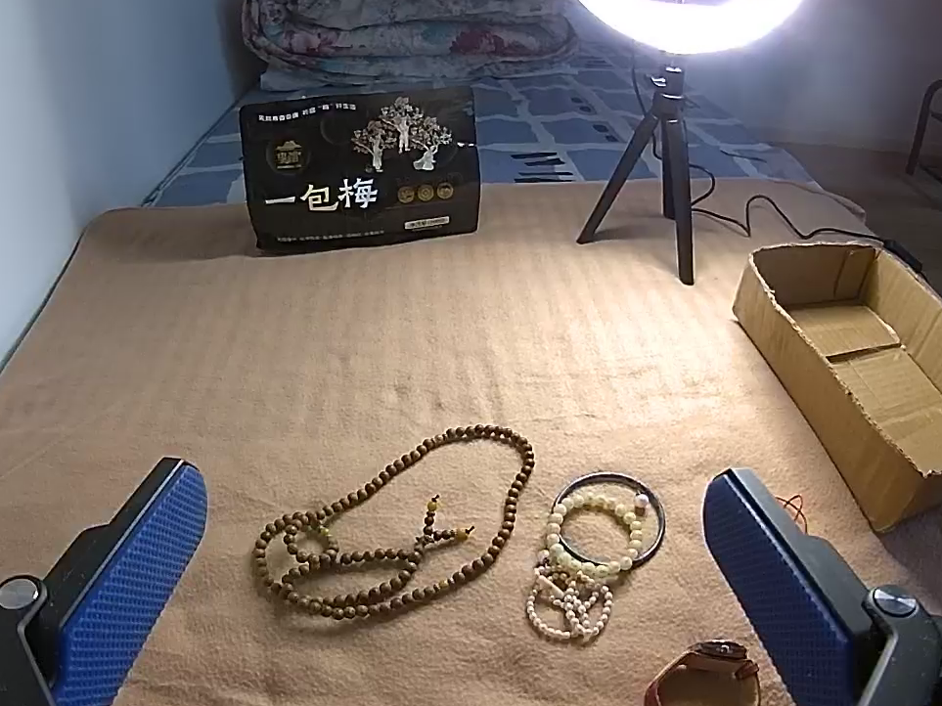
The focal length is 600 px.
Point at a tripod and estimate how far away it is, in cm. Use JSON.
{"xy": [671, 87], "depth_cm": 51.4}
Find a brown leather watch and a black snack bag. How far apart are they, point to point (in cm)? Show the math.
Brown leather watch: at (703, 700), depth ≈ 23.3 cm
Black snack bag: at (335, 166), depth ≈ 57.9 cm
Offset across the image ≈ 40.9 cm
Depth offset = 57.9 - 23.3 = 34.6 cm
Total distance = √(offset across the image² + depth offset²) = √(40.9² + 34.6²) = 53.6 cm
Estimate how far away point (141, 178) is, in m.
0.79
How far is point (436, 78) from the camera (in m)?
1.21
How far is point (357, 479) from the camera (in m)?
0.37
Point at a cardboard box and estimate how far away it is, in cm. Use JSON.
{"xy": [911, 405], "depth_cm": 37.9}
